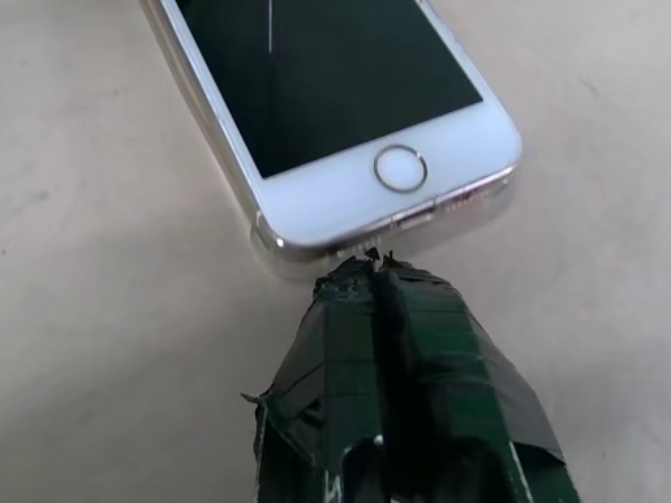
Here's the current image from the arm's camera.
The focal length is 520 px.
> Estimate depth: pixel <456, 159>. Give it in inches. Format: JSON
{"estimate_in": 4.1}
> If I'm looking through this camera, how far away is pixel <636, 356> (inches)? Format: JSON
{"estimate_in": 4.2}
> What distance is pixel <381, 84> from the camera at (inches)? Format: JSON
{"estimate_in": 4.2}
> How far away from the viewer does pixel <511, 284> sit (inches)? Format: JSON
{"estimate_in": 4.3}
> need distance pixel <338, 227> to pixel <573, 369>
Give it in inches. Format: JSON
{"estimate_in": 2.2}
> Where along the depth axis is pixel <573, 369>, counting from the camera (inches)? Format: JSON
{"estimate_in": 4.1}
